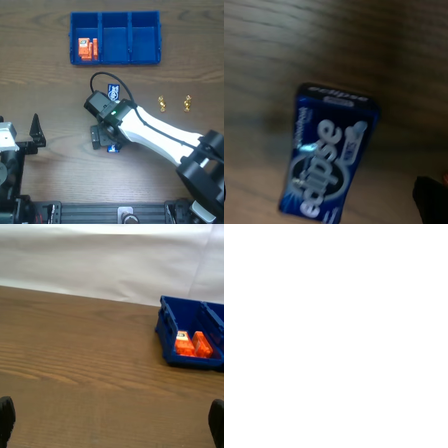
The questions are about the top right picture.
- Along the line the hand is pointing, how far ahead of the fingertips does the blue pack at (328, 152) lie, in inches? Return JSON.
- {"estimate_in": 0.3}
